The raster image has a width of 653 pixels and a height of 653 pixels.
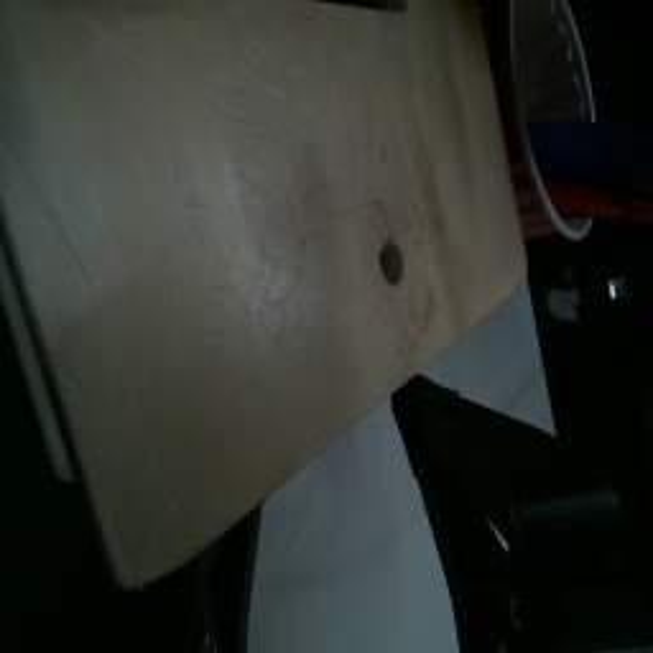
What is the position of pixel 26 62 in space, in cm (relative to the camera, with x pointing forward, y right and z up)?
(5.8, -4.4, 3.0)

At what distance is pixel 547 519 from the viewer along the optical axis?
71 mm

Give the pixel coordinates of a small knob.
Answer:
[388,258]

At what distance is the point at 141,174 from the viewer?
6.7 cm

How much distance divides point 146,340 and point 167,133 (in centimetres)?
2.8

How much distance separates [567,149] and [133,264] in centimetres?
21.2

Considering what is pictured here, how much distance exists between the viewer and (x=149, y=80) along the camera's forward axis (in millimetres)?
69

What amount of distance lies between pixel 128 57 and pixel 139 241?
0.079 feet

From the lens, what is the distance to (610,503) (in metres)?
0.07

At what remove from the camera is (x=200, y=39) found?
0.08 m

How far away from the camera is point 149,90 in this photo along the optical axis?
6.9 centimetres

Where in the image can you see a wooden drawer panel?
[228, 256]

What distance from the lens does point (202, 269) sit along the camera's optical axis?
0.238 feet

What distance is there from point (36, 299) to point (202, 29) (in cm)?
4.9

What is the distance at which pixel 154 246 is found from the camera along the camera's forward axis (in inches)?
2.65

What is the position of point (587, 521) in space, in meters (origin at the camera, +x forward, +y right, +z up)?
(0.071, 0.047, -0.026)
